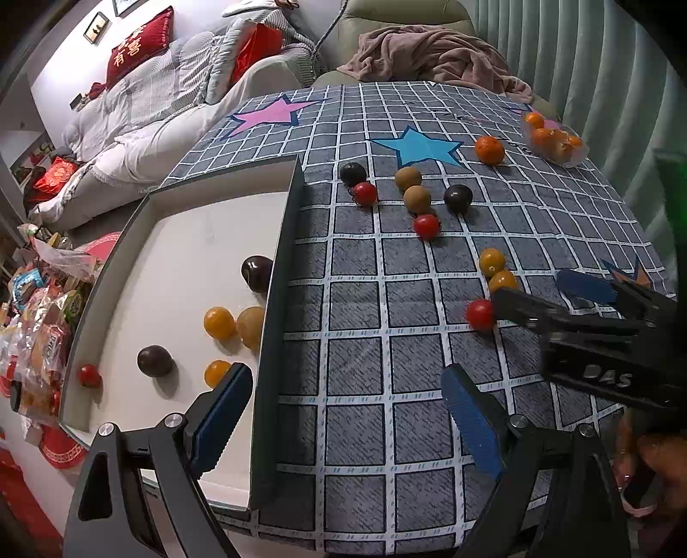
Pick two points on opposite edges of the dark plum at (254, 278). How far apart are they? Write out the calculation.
Physical size ≈ 2.6 cm
Edges: (252, 291), (258, 255)
Apparent size = √((258 - 252)² + (291 - 255)²) = 36 px
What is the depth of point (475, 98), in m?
0.433
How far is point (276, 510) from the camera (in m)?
0.112
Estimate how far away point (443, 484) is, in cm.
11.4
